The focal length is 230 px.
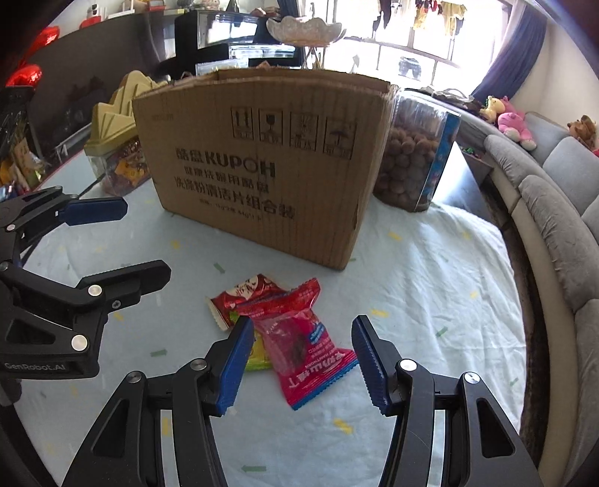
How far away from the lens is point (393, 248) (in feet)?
0.75

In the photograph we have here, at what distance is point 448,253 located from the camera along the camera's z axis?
0.749ft

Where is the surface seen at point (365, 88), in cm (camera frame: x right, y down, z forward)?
(6.7, -17.9, 18.9)

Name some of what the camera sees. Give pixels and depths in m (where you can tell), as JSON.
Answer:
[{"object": "yellow stepped lid", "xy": [117, 123]}, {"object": "open brown cardboard box", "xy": [270, 168], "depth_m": 0.148}]

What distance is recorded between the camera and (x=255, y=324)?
14.1cm

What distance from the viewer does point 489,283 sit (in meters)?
0.20

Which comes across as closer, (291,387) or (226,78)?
(291,387)

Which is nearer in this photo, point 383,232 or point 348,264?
point 348,264

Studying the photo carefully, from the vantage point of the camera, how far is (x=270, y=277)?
198 millimetres

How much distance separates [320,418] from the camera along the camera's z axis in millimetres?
125

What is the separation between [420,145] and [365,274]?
6.27 inches

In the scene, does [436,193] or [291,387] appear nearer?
[291,387]

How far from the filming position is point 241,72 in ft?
0.71

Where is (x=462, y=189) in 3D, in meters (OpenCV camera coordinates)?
(0.304, -0.131, 0.349)

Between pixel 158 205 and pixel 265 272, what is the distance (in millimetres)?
188

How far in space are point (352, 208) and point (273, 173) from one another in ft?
0.19

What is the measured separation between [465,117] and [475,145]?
22.0 cm

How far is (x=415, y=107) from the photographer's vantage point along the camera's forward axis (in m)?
0.19
